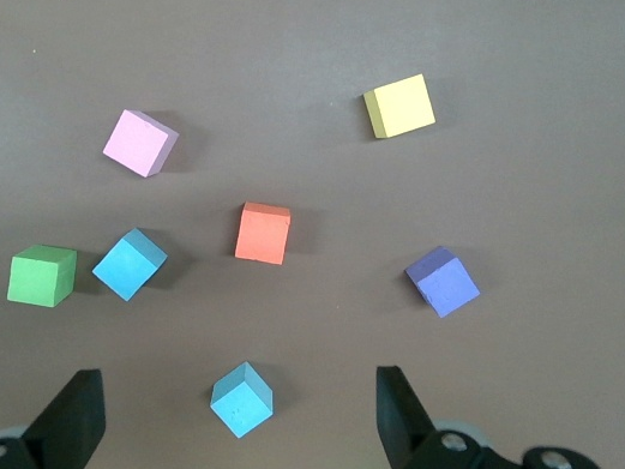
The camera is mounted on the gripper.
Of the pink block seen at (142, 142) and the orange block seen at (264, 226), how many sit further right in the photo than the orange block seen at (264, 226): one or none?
none
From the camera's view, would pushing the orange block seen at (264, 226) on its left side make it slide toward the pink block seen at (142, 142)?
no
